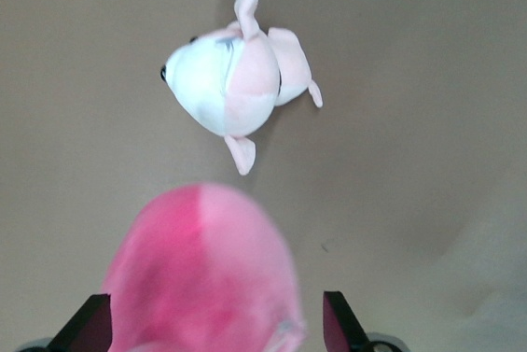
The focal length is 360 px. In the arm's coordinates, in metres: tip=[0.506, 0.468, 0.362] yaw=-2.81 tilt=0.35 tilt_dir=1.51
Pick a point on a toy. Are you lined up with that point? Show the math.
Toy: pixel (207, 287)
Going straight down, the gripper lands at: (236, 220)
Offset right in the picture: about -0.010 m
Offset up in the picture: about -0.016 m
Picture right, in the arm's axes = (cos(yaw), sin(yaw)) = (cos(-2.81), sin(-2.81)) = (-0.946, -0.326)
Picture up, in the arm's axes = (-sin(yaw), cos(yaw)) = (0.326, -0.946)
Move = offset right * picture right + offset up * picture up = -0.010 * (-0.946, -0.326) + (-0.016) * (0.326, -0.946) = (0.004, 0.018) m
Target = tip + move = (0.506, 0.468) + (0.004, 0.018) = (0.510, 0.486) m
Length of the move = sqrt(0.004^2 + 0.018^2) = 0.018 m
Lined up (within 0.02 m)? 0.018 < 0.02, so yes
